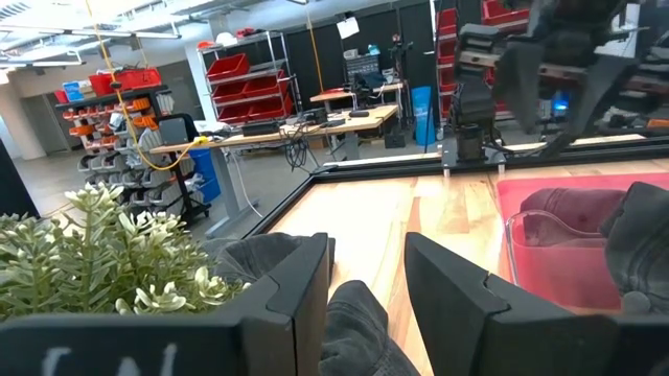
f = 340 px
Prompt: The cloth at 361,351 — how far ahead of the fingertips along the approach axis (cm)? Return JSON.
Response: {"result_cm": 11.5}

Prompt: Give the vertical distance between the gripper's pointing direction and the cloth at 361,351 in the hand-mounted camera view. Measure in cm. Return JSON. Count up as positive.
Response: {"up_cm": -15.8}

